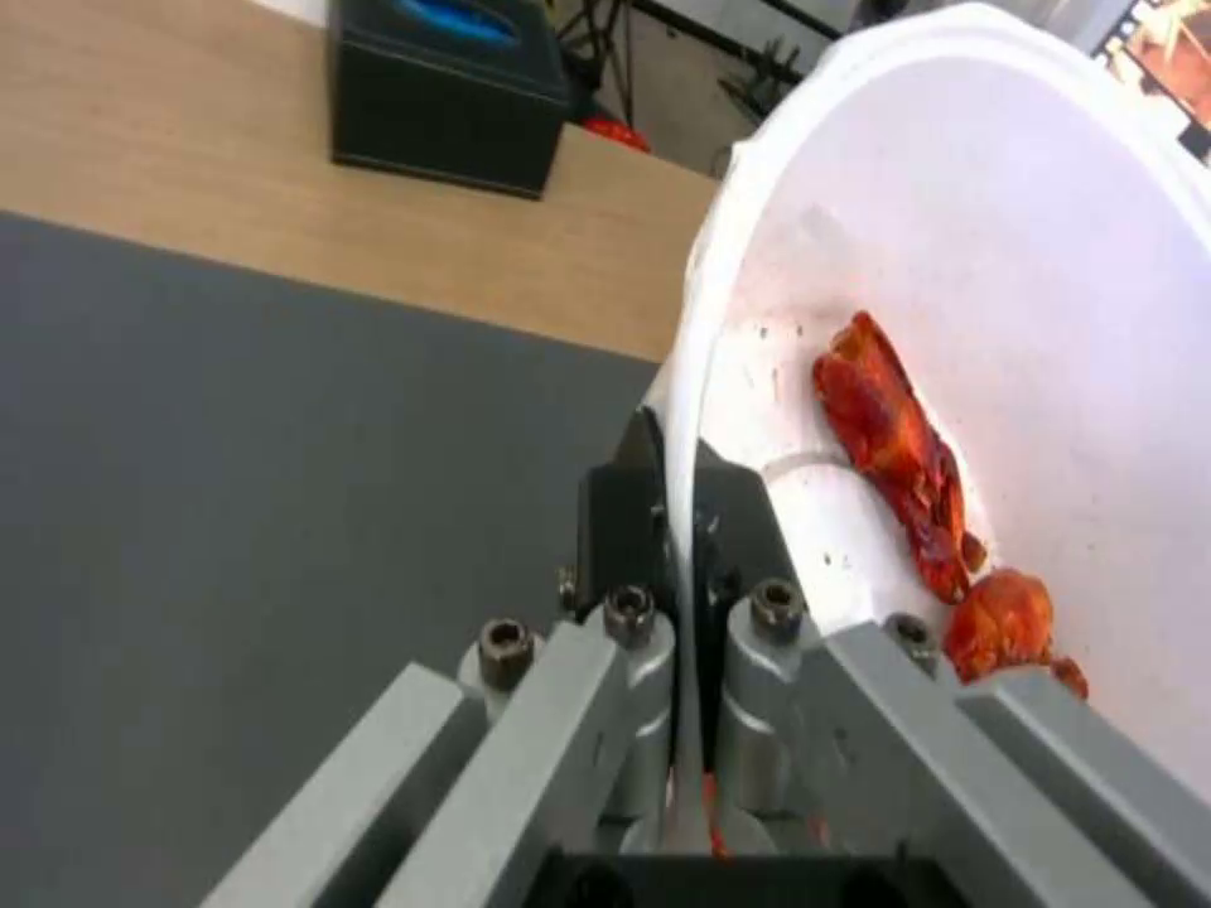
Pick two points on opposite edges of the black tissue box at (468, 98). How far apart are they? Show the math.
Actual size: about 20.3 cm
Endpoints: (331, 98), (567, 98)
Apparent size = 567 - 331 = 236 px
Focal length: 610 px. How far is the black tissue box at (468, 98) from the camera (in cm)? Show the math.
Distance from the camera = focal length * actual size / apparent size = 610 * 20.3 / 236 = 52.5 cm
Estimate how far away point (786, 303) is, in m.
0.203
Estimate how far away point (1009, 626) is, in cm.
19.5
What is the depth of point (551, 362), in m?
0.545
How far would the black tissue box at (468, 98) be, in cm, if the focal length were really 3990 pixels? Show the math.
Distance from the camera = focal length * actual size / apparent size = 3990 * 20.3 / 236 = 343.2 cm
